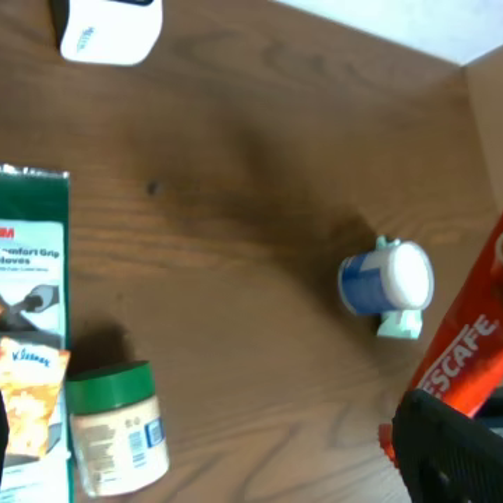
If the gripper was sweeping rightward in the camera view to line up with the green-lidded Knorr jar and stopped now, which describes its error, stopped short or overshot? Overshot.
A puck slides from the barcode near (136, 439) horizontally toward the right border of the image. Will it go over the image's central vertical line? Yes.
